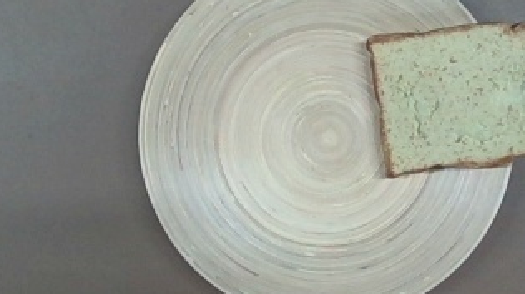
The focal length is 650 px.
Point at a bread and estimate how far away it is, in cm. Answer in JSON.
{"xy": [471, 95], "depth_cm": 49.5}
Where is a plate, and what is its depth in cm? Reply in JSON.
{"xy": [271, 195], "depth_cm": 55.0}
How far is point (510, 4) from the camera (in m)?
0.537
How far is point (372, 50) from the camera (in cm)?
51.2
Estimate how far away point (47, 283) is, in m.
0.577
